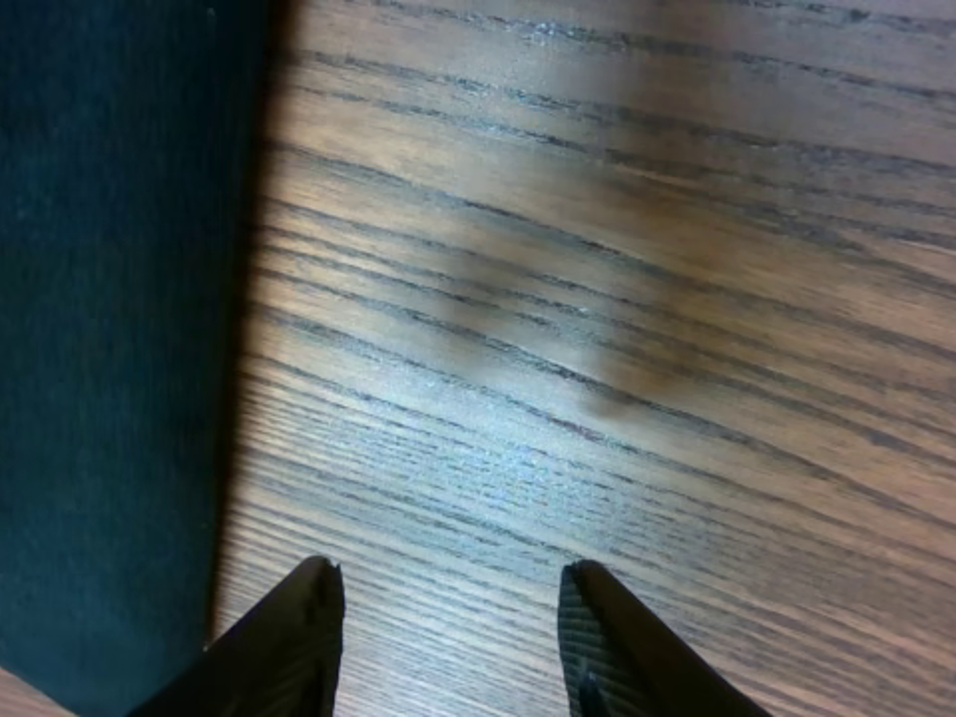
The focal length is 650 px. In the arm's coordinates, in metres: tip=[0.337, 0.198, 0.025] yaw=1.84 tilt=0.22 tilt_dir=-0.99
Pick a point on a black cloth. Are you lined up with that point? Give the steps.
Black cloth: at (36, 120)
Where the gripper would land: (484, 459)
Error right in the picture ≈ -0.072 m
Error up in the picture ≈ 0.060 m
Picture right, in the arm's axes = (cos(yaw), sin(yaw)) = (cos(1.84), sin(1.84)) = (-0.266, 0.964)
Picture up, in the arm's axes = (-sin(yaw), cos(yaw)) = (-0.964, -0.266)
Move = error right · picture right + error up · picture up = -0.072 · (-0.266, 0.964) + 0.060 · (-0.964, -0.266) = (-0.039, -0.085) m
Goal = tip + move = (0.337, 0.198) + (-0.039, -0.085) = (0.298, 0.113) m
Distance to move = √((-0.039)² + (-0.085)²) = 0.094 m
Lined up (within 0.02 m)? 0.094 ≥ 0.02, so no
